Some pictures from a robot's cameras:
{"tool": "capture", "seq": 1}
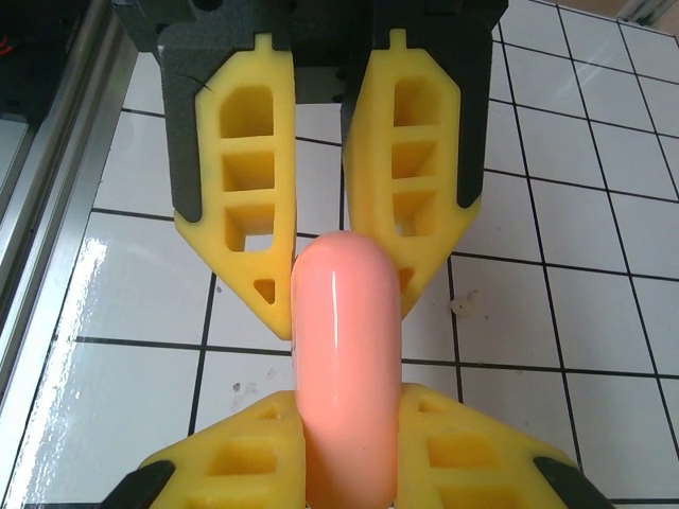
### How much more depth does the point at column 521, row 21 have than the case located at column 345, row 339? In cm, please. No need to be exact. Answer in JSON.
{"estimate_cm": 47}

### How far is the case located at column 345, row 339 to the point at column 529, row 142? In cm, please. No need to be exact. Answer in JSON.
{"estimate_cm": 46}

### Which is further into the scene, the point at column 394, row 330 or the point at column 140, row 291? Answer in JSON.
{"estimate": "point at column 140, row 291"}

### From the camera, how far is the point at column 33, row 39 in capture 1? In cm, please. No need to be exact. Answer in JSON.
{"estimate_cm": 35}

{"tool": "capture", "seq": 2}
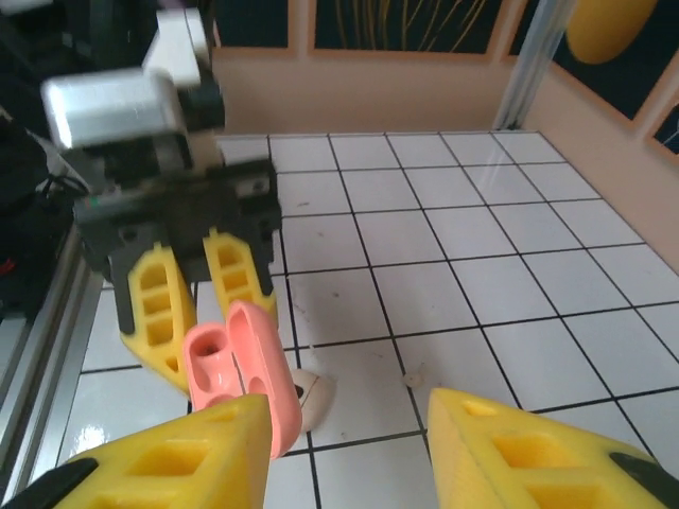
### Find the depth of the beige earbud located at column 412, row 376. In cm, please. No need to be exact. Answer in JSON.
{"estimate_cm": 40}

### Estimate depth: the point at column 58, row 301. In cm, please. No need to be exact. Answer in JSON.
{"estimate_cm": 43}

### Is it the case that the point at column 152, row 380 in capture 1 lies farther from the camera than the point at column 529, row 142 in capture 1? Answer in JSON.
{"estimate": false}

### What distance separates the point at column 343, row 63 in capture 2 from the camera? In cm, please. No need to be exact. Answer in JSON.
{"estimate_cm": 70}

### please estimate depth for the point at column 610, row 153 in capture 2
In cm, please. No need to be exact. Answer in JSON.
{"estimate_cm": 63}

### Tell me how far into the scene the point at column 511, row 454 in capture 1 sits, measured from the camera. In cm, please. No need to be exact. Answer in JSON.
{"estimate_cm": 6}

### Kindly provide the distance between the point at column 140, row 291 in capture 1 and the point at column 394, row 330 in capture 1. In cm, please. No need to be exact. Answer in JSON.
{"estimate_cm": 28}

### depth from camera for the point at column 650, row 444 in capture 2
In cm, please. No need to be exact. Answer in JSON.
{"estimate_cm": 38}

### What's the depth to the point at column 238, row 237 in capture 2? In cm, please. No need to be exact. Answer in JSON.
{"estimate_cm": 19}

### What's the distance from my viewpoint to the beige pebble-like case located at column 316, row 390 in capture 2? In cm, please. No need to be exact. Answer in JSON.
{"estimate_cm": 37}

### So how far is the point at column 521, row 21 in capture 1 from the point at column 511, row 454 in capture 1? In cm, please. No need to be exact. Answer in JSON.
{"estimate_cm": 63}

